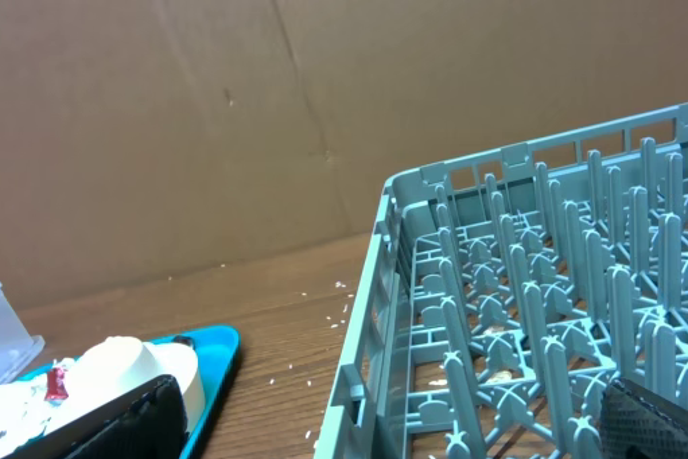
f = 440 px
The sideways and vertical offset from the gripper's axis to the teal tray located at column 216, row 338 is 19.2 centimeters to the left and 22.2 centimeters down.
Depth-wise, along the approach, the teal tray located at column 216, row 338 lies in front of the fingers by 31.3 centimeters.
